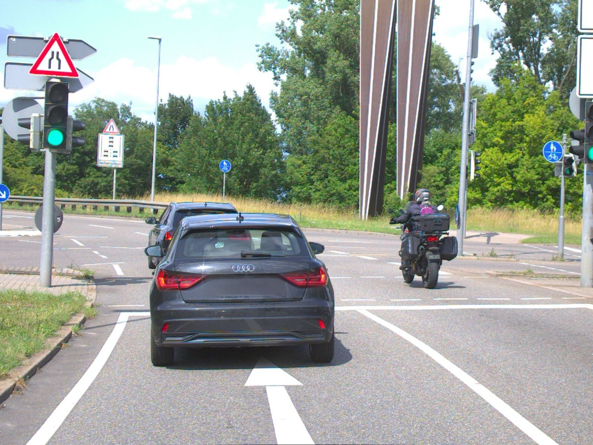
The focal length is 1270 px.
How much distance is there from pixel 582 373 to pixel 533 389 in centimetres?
134

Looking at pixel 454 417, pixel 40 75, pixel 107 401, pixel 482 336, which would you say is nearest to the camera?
pixel 454 417

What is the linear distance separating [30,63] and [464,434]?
14.6 meters

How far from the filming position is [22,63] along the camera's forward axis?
69.8 feet

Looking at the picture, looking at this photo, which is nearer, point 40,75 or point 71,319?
point 71,319

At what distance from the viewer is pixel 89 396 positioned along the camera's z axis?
10.1m

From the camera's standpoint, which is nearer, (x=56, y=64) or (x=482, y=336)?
(x=482, y=336)

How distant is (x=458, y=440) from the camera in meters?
8.18

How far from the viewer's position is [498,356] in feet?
41.1

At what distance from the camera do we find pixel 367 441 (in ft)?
26.9

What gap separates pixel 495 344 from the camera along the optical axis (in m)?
13.6

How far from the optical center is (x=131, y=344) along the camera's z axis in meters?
13.7

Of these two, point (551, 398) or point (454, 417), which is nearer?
point (454, 417)

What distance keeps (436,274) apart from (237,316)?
10.9 metres

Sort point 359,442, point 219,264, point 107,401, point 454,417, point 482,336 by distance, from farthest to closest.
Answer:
point 482,336, point 219,264, point 107,401, point 454,417, point 359,442

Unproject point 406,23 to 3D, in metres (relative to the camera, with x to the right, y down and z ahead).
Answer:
(5.52, -9.94, 63.93)

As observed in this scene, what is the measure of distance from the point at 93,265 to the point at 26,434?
1903 centimetres

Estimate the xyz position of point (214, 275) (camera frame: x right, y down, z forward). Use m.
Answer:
(-0.72, 0.46, 11.17)

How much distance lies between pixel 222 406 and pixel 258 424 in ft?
2.58

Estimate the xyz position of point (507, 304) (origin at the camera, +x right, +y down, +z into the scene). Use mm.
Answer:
(3074, 1186, 18487)

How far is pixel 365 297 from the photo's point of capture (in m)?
19.5

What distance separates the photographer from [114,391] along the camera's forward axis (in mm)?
10324

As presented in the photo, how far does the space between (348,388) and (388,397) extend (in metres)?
0.60
